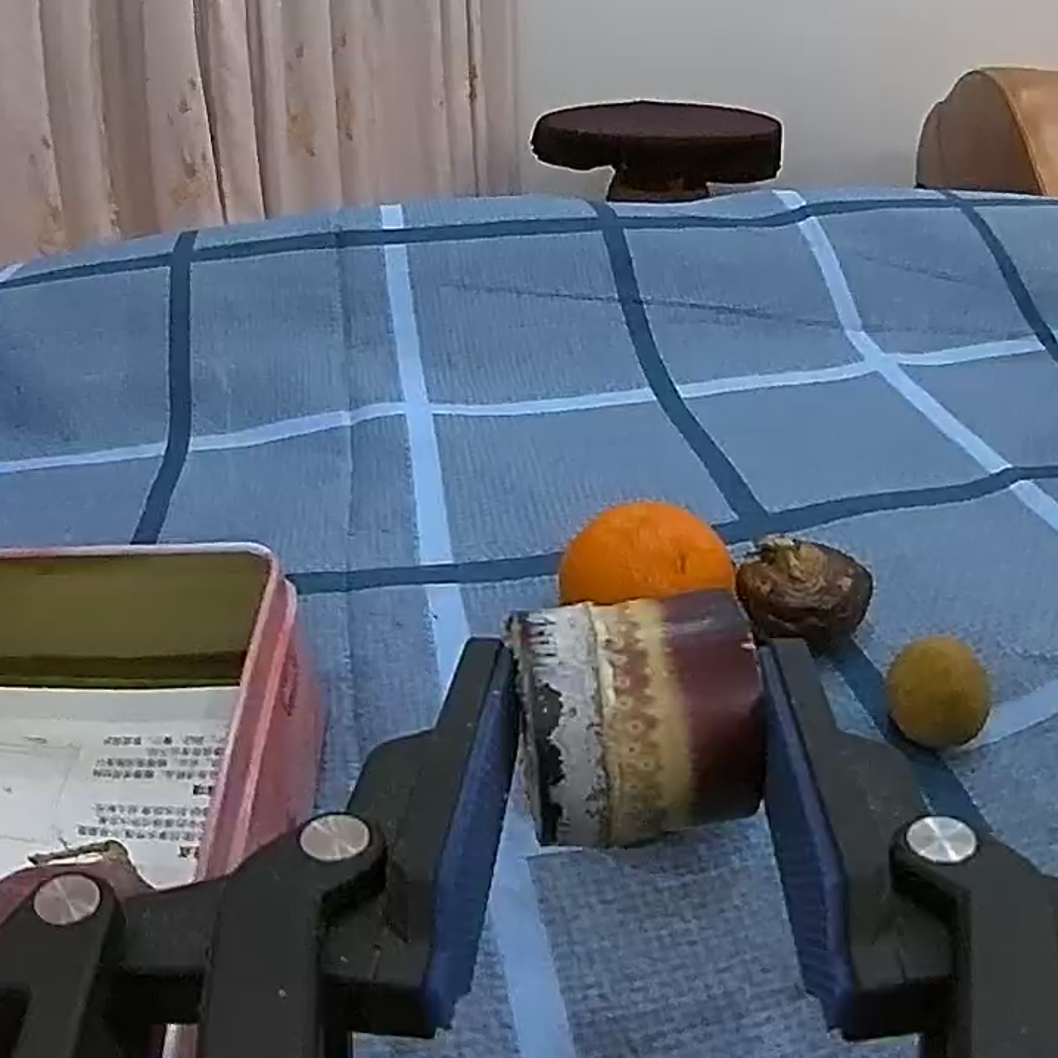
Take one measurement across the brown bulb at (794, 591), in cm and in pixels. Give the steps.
Real span ≈ 3.8 cm
Edges: (735, 575), (867, 612)
Span in the image = √((867 − 735)² + (612 − 575)²) = 137 px
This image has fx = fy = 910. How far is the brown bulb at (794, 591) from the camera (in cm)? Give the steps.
Distance = focal length × real span / span in the image = 910 × 3.8 / 137 = 25.2 cm
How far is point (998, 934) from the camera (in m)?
0.063
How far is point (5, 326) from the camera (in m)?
0.351
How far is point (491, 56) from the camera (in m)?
2.335
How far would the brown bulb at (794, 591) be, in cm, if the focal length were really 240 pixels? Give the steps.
Distance = focal length × real span / span in the image = 240 × 3.8 / 137 = 6.7 cm
